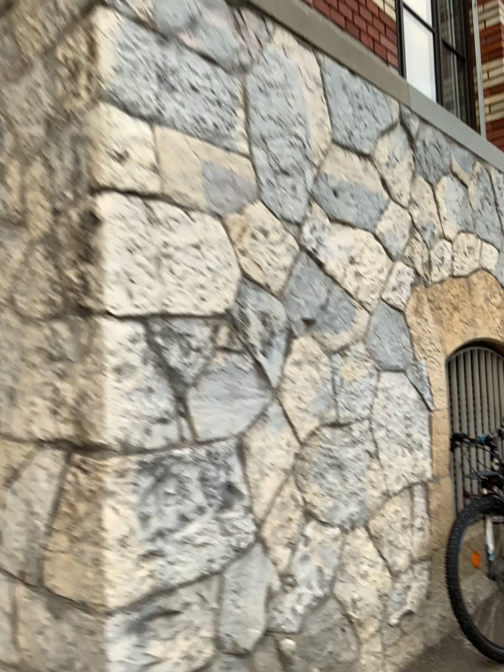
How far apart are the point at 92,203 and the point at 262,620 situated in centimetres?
147

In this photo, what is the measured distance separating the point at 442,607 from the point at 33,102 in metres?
2.94

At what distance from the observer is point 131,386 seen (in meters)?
1.62

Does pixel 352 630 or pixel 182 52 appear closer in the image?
pixel 182 52

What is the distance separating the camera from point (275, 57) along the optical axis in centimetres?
221

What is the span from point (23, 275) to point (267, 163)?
97cm

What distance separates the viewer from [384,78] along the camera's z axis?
9.45 feet

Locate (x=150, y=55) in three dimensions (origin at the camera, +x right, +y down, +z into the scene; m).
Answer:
(-0.32, -0.88, 1.77)

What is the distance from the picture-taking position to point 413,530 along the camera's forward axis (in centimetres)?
273

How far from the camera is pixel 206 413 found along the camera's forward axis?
1.82 m

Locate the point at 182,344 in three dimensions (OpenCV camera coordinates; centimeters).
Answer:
(-22, 3, 177)

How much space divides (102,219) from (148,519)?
2.84ft

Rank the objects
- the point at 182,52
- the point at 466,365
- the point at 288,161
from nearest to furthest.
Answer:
the point at 182,52
the point at 288,161
the point at 466,365

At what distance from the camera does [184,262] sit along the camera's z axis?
5.85 feet

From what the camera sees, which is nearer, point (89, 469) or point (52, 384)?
point (89, 469)

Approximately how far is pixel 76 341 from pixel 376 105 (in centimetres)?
195

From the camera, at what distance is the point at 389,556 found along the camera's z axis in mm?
2563

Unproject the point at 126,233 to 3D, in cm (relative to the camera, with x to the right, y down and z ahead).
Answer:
(-37, -30, 165)

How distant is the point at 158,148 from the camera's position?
1749 millimetres

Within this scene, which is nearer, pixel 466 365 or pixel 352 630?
pixel 352 630

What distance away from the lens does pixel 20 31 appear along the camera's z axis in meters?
1.96

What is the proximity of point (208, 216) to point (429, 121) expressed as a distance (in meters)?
1.91

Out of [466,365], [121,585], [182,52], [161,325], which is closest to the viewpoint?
[121,585]
